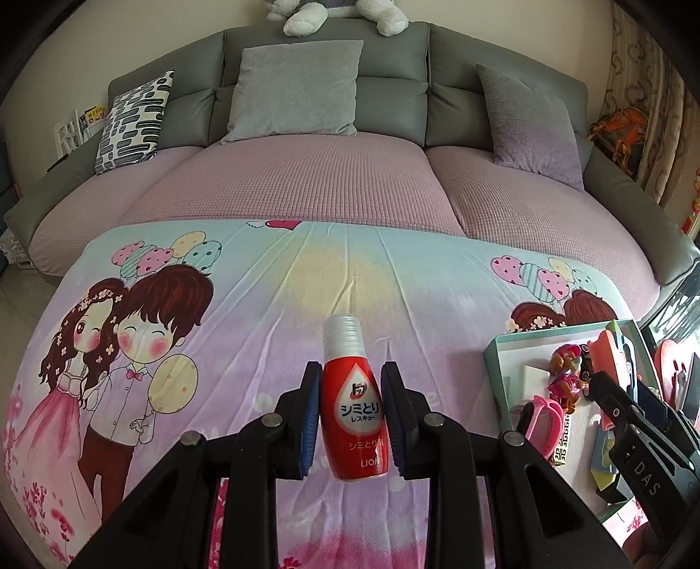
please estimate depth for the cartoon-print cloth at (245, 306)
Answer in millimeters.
275 mm.
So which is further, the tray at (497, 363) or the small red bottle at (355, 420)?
The tray.
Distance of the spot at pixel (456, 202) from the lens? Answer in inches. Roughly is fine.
20 in.
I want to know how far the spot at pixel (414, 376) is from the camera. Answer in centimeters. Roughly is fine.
24 cm.
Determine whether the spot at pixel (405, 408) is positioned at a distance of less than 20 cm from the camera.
Yes.
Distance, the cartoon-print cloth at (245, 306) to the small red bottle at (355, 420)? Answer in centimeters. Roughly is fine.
22 cm.
